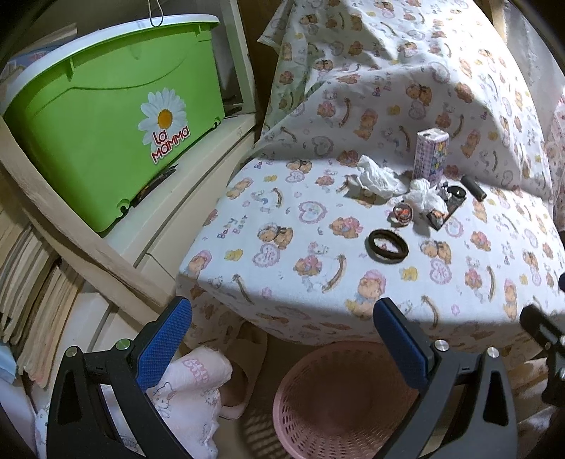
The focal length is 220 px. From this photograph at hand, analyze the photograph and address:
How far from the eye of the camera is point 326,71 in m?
0.296

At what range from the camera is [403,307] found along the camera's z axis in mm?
148

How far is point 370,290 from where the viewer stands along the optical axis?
0.164 metres

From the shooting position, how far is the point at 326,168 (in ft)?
0.951

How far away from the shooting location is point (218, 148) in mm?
366

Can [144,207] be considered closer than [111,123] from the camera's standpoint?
No

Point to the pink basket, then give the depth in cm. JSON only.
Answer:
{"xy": [339, 399], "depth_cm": 39.8}

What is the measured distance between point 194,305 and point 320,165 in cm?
25.8

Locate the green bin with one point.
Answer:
[106, 134]

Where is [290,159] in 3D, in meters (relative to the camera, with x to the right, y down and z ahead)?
(0.014, -0.113, 0.310)

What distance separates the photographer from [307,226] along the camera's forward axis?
0.730ft

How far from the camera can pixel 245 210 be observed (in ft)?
0.837

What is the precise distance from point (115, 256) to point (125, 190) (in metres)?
0.112

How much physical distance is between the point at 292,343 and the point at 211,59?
2.305 feet

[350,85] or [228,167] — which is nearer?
[350,85]

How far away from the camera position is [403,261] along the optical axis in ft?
0.577

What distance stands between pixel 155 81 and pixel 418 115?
38.5 centimetres

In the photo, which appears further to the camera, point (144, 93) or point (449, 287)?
point (144, 93)

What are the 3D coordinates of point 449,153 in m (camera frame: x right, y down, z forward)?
(0.245, -0.119, 0.228)
